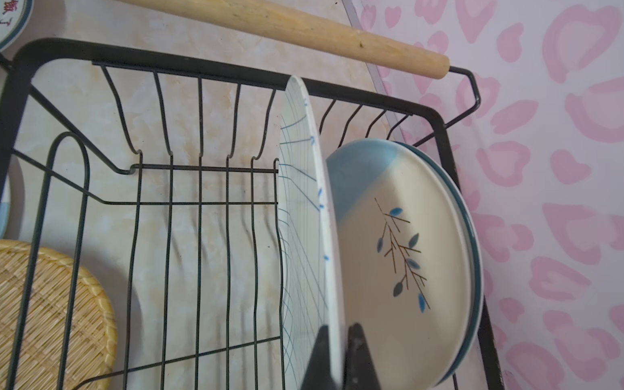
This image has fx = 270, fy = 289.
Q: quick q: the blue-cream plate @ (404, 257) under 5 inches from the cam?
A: no
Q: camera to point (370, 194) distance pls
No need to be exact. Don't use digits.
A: ten inches
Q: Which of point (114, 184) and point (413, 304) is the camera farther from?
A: point (114, 184)
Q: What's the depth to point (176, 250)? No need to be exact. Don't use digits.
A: twelve inches
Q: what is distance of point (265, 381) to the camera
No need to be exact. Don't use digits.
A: twelve inches
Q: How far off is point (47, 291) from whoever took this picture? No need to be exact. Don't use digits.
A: ten inches
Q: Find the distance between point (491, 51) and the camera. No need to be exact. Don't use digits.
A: twelve inches
